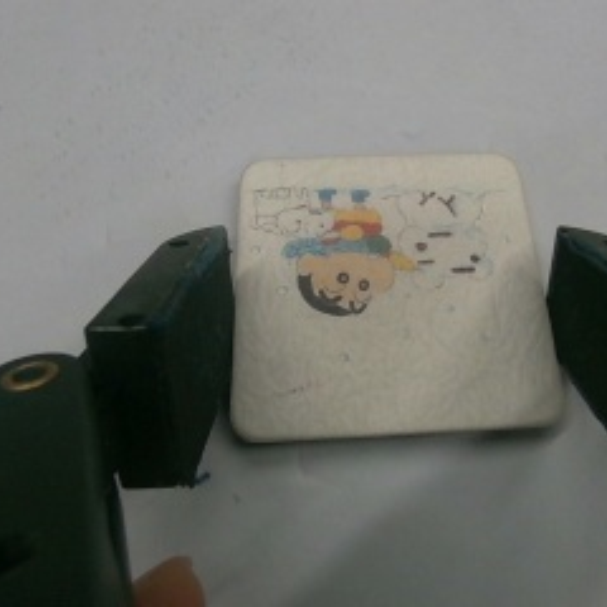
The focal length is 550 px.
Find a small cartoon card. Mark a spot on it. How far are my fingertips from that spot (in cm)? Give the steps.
Where the fingertips would meet: pixel (388, 280), depth ≈ 10.8 cm
Small cartoon card: pixel (393, 332), depth ≈ 10.0 cm
Ahead = object depth - fingertip depth = 10.0 - 10.8 = -0.8 cm
Right of the fingertips ≈ 0.1 cm
Down from the fingertips ≈ 1.0 cm
Total distance = √(ahead² + right² + down²) = √((-0.8)² + 0.1² + 1.0²) = 1.3 cm
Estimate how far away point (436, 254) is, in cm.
9.9
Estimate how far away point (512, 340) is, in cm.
9.4
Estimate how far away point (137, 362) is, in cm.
6.6
